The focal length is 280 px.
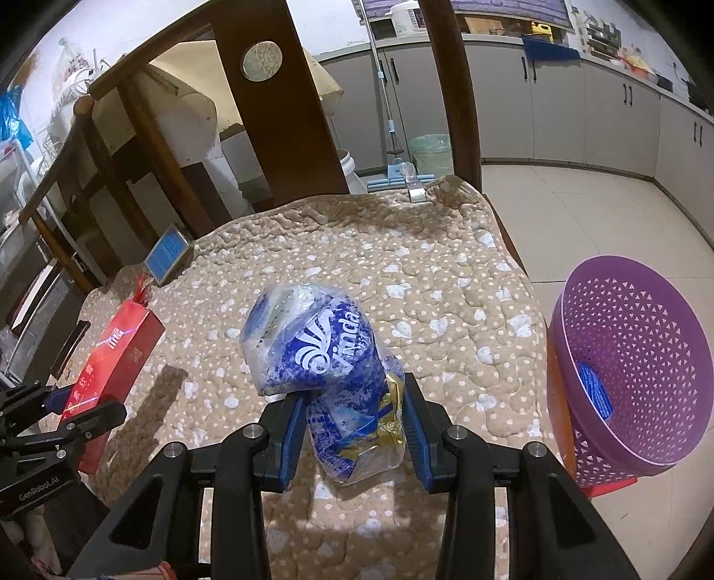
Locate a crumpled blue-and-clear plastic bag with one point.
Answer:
(321, 357)

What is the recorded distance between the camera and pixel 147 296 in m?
0.34

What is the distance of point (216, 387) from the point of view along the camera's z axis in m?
0.19

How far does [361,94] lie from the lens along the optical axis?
1.07m

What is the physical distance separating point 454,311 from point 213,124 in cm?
39.8

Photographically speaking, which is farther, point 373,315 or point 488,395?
point 373,315

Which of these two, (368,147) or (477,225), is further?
(368,147)

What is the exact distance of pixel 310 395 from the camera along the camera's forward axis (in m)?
0.10

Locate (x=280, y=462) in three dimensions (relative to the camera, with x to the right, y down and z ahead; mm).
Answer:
(-20, 43, 66)

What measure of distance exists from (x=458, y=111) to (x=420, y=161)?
111.0cm

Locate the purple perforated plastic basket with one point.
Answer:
[643,370]

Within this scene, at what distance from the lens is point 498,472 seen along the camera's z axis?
0.06m

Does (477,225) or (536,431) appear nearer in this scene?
(536,431)

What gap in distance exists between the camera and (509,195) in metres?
1.02

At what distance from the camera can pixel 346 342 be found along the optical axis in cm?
9.6

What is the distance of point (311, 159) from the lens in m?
0.27

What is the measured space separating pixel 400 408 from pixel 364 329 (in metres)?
0.04

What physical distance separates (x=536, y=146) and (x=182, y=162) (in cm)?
165.7

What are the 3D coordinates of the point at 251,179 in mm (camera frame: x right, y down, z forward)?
(-508, -644, 1206)
